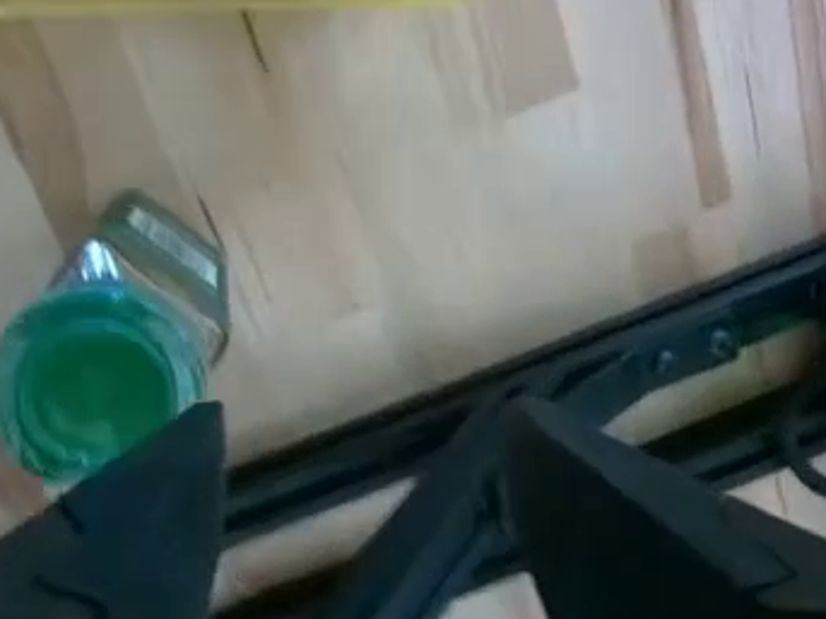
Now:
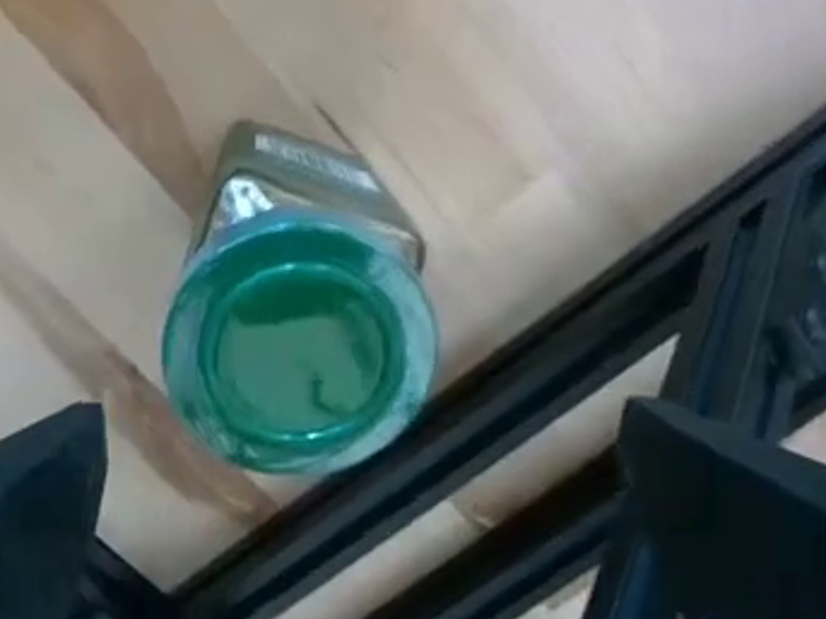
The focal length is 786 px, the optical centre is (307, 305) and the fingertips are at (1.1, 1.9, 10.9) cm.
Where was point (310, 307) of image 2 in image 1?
[117, 361]
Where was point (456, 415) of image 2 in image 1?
[239, 488]
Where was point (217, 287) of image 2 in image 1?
[50, 323]
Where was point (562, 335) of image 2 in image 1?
[350, 444]
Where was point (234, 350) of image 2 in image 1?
[49, 376]
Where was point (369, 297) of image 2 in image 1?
[161, 369]
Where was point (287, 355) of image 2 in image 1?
[88, 392]
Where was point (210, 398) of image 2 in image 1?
[17, 409]
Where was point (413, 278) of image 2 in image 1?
[200, 365]
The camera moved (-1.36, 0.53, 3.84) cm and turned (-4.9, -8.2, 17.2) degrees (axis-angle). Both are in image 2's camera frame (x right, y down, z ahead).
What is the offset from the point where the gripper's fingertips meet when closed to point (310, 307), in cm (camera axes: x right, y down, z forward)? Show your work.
Same point in image 1: (117, 361)
Lens distortion: small
Corrected for the turn = (117, 361) rotated by (4.9, 8.2, -17.2) degrees = (246, 330)
Parallax in x = 246 - 310 = -64 px
Pixels from centre = 246 - 307 = -61 px
Depth = (focal length * move right - pixels from centre * move ahead) / parallax = (786 * (-1.36) - (-61) * 3.84) / (-64) = (-1068.96 - (-234.24)) / (-64) = -834.72 / (-64) = 13.0 cm
Right of the camera = (x - centre x) * depth / focal length = (310 - 307) * 13.0 / 786 = 0.0 cm
Down from the camera = (y - centre y) * depth / focal length = (307 - 305) * 13.0 / 786 = 0.0 cm
Offset = (right, down, depth) - fingertips = (0.0, 0.0, 13.0) - (1.1, 1.9, 10.9) = (-1.1, -1.9, 2.1) cm
Between the fingers? no
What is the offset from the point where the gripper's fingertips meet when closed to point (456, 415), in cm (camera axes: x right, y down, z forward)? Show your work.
Same point in image 1: (239, 488)
Lens distortion: small
Corrected for the turn = (239, 488) rotated by (4.9, 8.2, -17.2) degrees = (397, 415)
Parallax in x = 397 - 456 = -59 px
Pixels from centre = 397 - 307 = 90 px
Depth = (focal length * move right - pixels from centre * move ahead) / parallax = (786 * (-1.36) - 90 * 3.84) / (-59) = (-1068.96 - 345.6) / (-59) = -1414.56 / (-59) = 24.0 cm
Right of the camera = (x - centre x) * depth / focal length = (456 - 307) * 24.0 / 786 = 4.5 cm
Down from the camera = (y - centre y) * depth / focal length = (415 - 305) * 24.0 / 786 = 3.4 cm
Offset = (right, down, depth) - fingertips = (4.5, 3.4, 24.0) - (1.1, 1.9, 10.9) = (3.4, 1.5, 13.1) cm
Between the fingers? no
